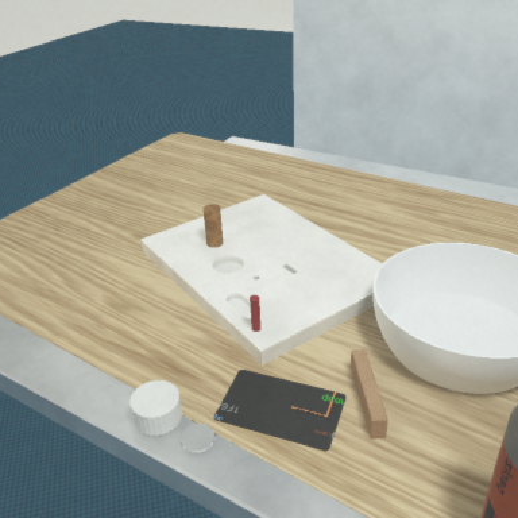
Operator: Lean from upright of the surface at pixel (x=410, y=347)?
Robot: 9 degrees
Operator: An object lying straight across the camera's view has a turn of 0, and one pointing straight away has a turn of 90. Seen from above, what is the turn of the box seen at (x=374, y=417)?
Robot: 86 degrees
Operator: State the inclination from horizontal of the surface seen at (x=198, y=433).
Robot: 0 degrees
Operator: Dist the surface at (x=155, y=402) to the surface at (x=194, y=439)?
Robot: 4 cm
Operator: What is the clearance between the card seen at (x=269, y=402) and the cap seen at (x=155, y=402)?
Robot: 2 cm
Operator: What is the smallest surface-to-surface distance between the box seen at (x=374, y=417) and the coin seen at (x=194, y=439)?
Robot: 11 cm
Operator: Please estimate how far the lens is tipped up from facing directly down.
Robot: 57 degrees
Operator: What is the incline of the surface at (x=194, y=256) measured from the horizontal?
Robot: 0 degrees
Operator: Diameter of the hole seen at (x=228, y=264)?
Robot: 3 cm
